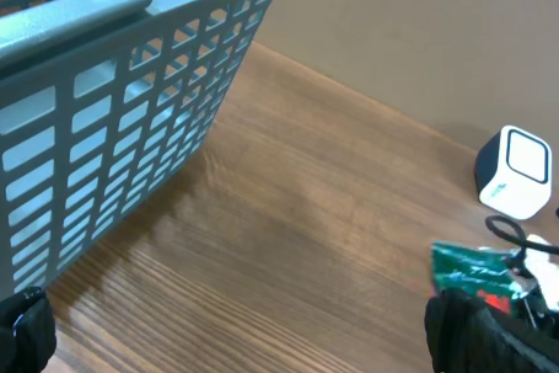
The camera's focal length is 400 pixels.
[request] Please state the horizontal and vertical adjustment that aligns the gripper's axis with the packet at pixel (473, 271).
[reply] right by 261 mm; down by 232 mm
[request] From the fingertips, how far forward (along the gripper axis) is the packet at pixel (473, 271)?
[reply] 283 mm
